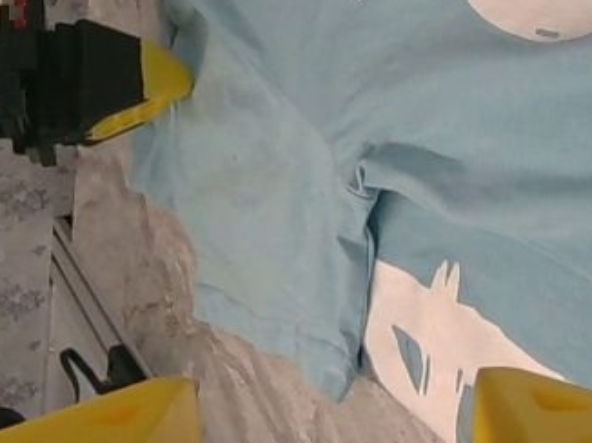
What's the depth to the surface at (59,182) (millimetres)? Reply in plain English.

In camera coordinates, the surface at (59,182) has a depth of 733 millimeters.

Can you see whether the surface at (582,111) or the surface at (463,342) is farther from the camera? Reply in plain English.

When the surface at (582,111) and the surface at (463,342) are compared by camera distance, the farther is the surface at (463,342).

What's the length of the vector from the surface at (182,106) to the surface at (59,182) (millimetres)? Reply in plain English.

The distance of the surface at (182,106) from the surface at (59,182) is about 355 millimeters.

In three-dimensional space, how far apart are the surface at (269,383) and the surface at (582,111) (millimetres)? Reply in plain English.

The vector from the surface at (269,383) to the surface at (582,111) has a length of 241 millimeters.

